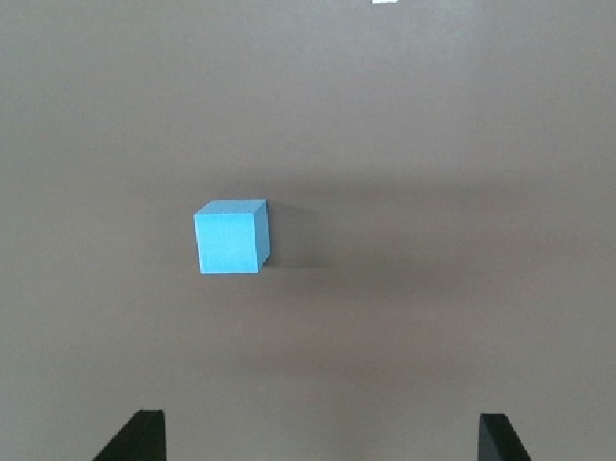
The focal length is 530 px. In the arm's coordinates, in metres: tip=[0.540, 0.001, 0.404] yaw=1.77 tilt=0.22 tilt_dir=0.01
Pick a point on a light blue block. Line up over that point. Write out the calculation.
Light blue block: at (231, 240)
Going straight down, the gripper lands at: (363, 164)
Gap right in the picture ≈ -0.129 m
Gap up in the picture ≈ -0.061 m
Picture right, in the arm's axes = (cos(yaw), sin(yaw)) = (cos(1.77), sin(1.77)) = (-0.198, 0.980)
Picture up, in the arm's axes = (-sin(yaw), cos(yaw)) = (-0.980, -0.198)
Move = gap right × picture right + gap up × picture up = -0.129 × (-0.198, 0.980) + (-0.061) × (-0.980, -0.198) = (0.085, -0.114) m
New position = tip + move = (0.540, 0.001) + (0.085, -0.114) = (0.625, -0.113) m
Length of the move = √(0.085² + (-0.114)²) = 0.142 m
Already lined up (within 0.02 m)? 0.142 ≥ 0.02, so no
